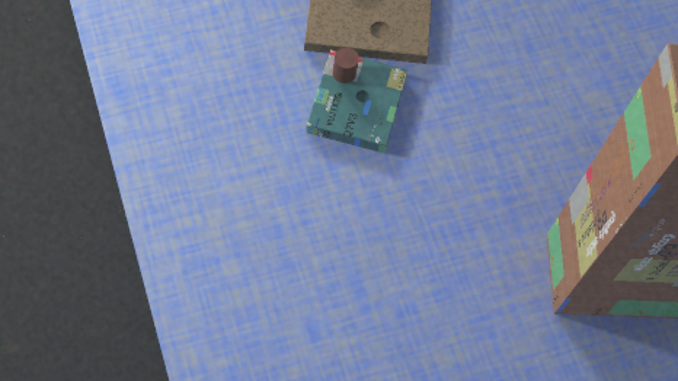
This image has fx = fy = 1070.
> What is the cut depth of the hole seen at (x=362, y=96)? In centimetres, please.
0.4 centimetres.
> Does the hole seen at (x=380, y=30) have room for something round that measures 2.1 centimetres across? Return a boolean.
False
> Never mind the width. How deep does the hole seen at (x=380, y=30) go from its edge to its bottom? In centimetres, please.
0.4 centimetres.
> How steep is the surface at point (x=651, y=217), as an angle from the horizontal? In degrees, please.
90 degrees.
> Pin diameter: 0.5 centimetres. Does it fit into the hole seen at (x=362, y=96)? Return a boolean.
True
